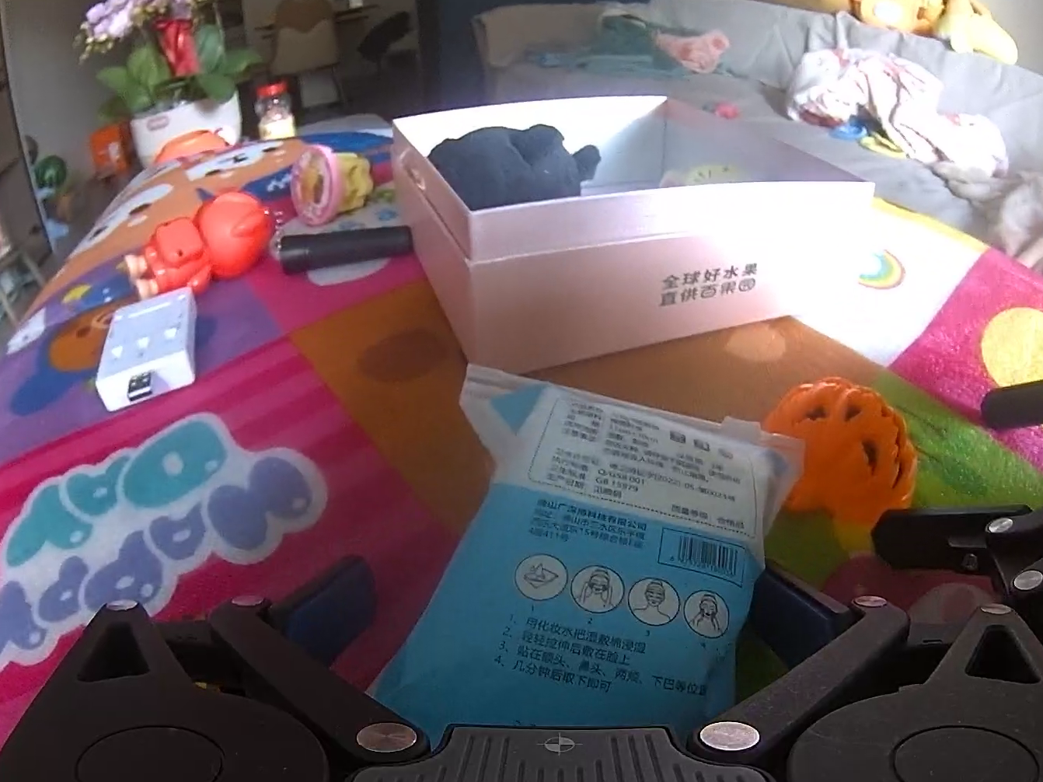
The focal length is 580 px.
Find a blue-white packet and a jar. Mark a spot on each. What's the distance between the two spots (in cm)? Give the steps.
Blue-white packet: pixel (595, 593), depth ≈ 10.1 cm
Jar: pixel (276, 123), depth ≈ 103.5 cm
Offset across the image ≈ 93.2 cm
Depth offset = 103.5 − 10.1 = 93.4 cm
Total distance = √(offset across the image² + depth offset²) = √(93.2² + 93.4²) = 131.9 cm
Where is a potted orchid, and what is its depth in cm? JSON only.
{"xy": [176, 81], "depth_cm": 83.5}
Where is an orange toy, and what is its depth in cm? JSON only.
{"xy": [859, 473], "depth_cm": 16.1}
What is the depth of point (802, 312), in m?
0.263
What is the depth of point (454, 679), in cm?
8.8
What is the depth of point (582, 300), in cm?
21.1
